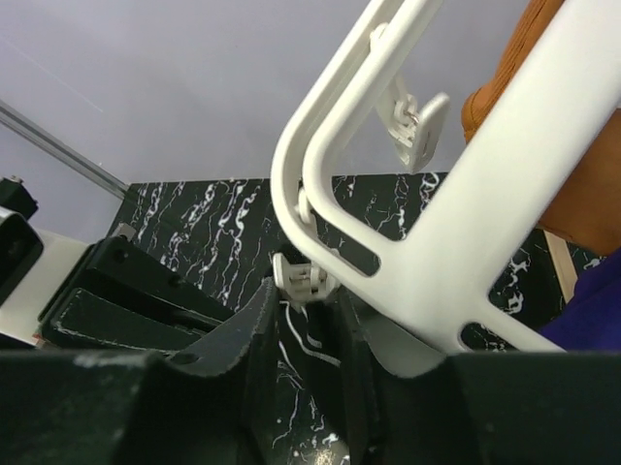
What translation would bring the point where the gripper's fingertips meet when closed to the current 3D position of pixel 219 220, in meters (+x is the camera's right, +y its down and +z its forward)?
(-0.187, -0.052, 0.608)

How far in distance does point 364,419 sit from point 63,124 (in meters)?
0.867

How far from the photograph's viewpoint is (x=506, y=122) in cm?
9.7

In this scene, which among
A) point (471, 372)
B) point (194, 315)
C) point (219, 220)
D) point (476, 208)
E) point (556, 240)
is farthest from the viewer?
point (219, 220)

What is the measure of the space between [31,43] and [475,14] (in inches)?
23.27

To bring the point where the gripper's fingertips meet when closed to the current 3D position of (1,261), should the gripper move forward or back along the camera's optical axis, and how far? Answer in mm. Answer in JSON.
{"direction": "forward", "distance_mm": 20}

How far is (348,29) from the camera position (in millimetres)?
408

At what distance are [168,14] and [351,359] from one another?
19.17 inches

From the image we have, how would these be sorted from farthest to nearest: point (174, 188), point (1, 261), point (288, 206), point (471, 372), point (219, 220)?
point (174, 188) → point (219, 220) → point (1, 261) → point (288, 206) → point (471, 372)

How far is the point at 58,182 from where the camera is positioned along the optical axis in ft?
2.717

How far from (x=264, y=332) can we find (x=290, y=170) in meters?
0.054

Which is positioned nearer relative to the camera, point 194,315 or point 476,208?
point 476,208

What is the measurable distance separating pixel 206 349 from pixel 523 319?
0.485 metres

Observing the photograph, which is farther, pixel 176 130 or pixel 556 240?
pixel 176 130

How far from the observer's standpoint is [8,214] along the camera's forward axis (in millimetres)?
166

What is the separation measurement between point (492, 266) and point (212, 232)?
2.289ft

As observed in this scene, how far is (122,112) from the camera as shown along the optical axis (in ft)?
2.131

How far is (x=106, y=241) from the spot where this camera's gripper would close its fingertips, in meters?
0.124

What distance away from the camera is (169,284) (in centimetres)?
21.1

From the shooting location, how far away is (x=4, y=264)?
172mm

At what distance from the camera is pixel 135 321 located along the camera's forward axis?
0.193 metres

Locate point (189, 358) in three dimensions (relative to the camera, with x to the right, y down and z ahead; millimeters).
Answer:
(-24, 24, 73)

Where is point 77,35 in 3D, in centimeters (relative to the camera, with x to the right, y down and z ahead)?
(-31.8, -27.1, 50.4)

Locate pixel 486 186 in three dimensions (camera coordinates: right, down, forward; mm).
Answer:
(44, -13, 97)

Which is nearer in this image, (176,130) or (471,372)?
(471,372)

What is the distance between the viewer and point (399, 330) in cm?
9.1

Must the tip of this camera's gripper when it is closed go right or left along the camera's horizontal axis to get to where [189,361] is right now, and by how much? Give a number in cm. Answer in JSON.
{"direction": "left", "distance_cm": 2.2}
